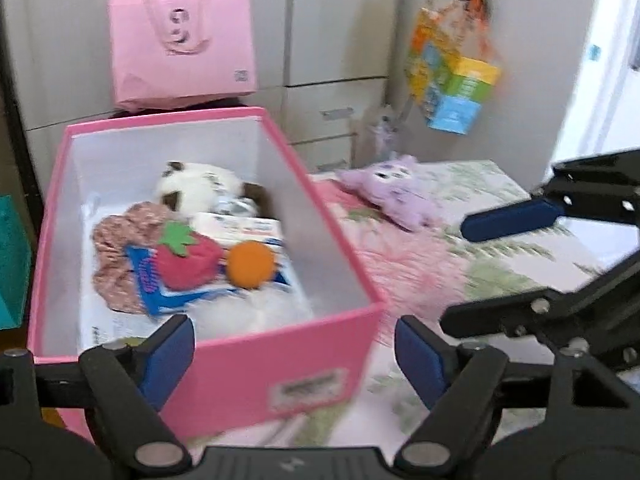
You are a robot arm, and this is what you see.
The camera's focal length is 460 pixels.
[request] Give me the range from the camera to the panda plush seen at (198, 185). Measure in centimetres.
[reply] 42 centimetres.
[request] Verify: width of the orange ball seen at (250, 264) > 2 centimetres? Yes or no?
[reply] Yes.
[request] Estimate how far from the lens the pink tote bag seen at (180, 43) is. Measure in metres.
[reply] 0.92 metres.
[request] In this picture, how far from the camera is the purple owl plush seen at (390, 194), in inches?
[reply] 20 inches.
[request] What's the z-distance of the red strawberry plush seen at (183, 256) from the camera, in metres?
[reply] 0.34 metres.
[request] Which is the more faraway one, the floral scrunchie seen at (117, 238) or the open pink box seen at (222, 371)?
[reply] The floral scrunchie.
